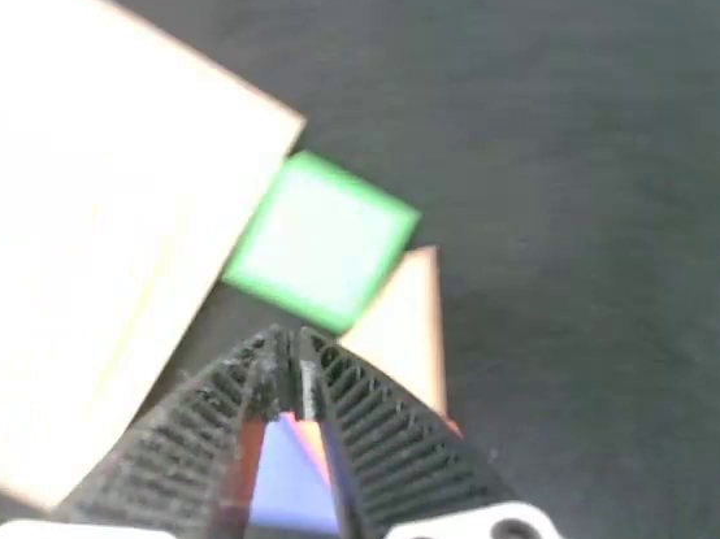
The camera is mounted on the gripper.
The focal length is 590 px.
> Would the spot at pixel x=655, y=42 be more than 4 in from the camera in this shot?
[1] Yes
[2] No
[1] Yes
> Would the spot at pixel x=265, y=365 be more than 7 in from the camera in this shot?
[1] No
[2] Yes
[1] No
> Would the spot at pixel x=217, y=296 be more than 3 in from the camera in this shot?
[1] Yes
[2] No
[1] Yes
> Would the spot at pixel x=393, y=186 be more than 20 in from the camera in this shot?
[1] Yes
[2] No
[2] No
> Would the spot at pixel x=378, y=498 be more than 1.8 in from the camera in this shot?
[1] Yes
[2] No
[1] Yes
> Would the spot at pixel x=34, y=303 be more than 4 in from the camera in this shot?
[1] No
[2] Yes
[2] Yes
